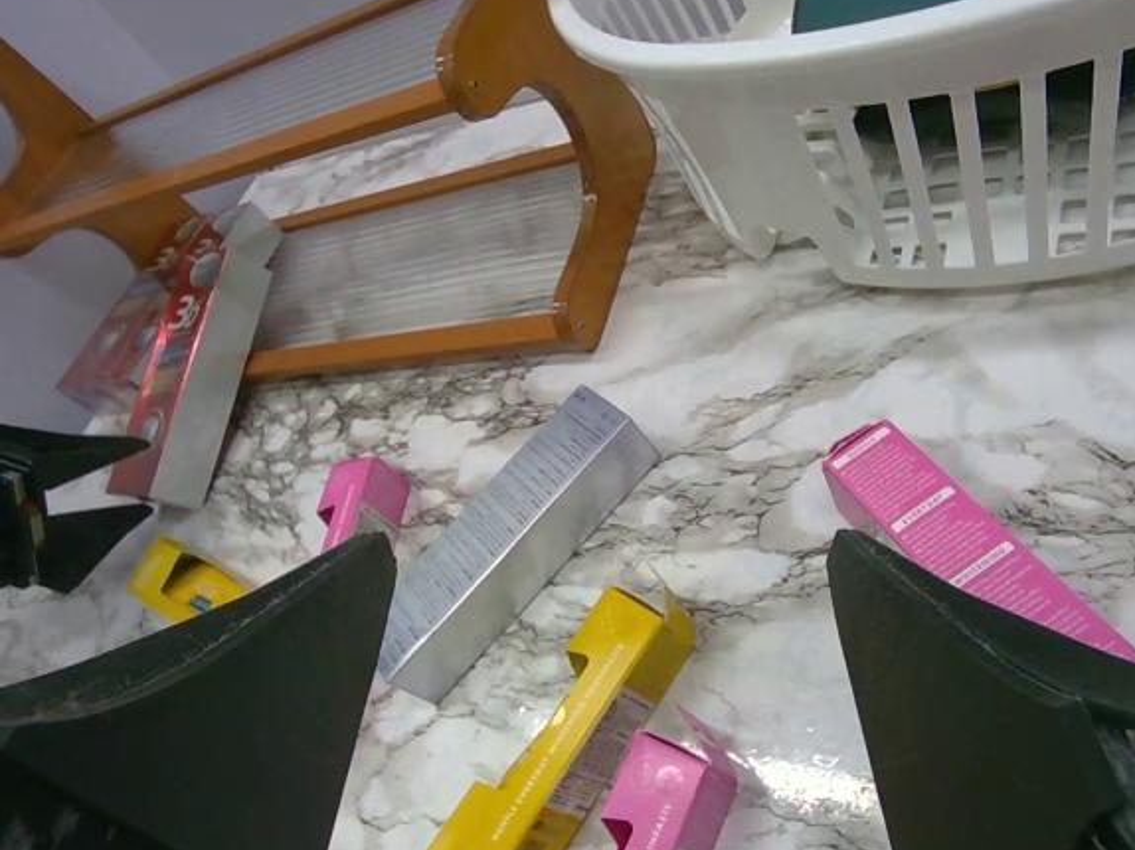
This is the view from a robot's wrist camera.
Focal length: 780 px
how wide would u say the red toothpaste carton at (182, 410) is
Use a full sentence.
The red toothpaste carton at (182, 410) is roughly 0.069 meters across.
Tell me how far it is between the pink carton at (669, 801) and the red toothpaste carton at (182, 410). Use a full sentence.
The actual distance between the pink carton at (669, 801) and the red toothpaste carton at (182, 410) is close to 0.460 meters.
